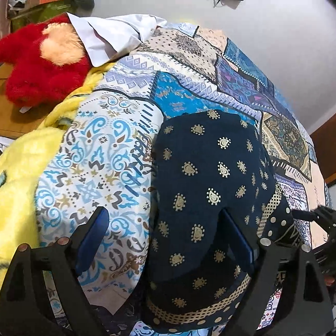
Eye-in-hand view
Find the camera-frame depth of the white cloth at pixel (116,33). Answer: Approximately 285 mm
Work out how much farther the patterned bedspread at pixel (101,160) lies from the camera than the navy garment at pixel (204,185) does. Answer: Approximately 29 mm
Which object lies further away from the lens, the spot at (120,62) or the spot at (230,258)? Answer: The spot at (120,62)
